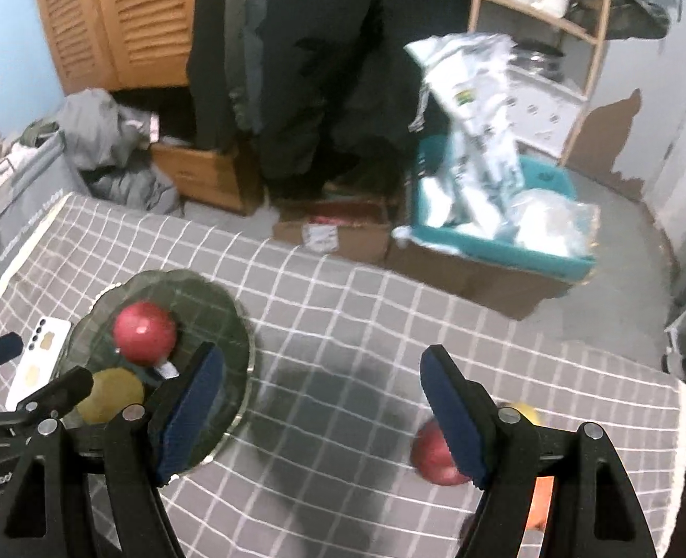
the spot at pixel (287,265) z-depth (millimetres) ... 381
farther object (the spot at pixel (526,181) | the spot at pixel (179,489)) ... spot at pixel (526,181)
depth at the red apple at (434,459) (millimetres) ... 235
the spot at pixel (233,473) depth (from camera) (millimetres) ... 248
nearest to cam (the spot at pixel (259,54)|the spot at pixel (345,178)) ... spot at pixel (259,54)
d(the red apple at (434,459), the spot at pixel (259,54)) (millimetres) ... 592
